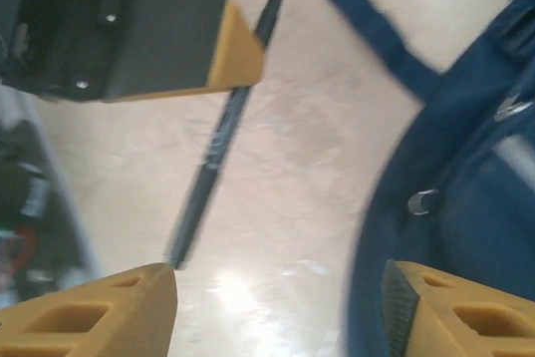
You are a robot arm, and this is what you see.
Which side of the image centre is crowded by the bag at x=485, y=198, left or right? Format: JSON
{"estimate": "right"}
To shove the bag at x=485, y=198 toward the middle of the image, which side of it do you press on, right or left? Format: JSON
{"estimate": "right"}
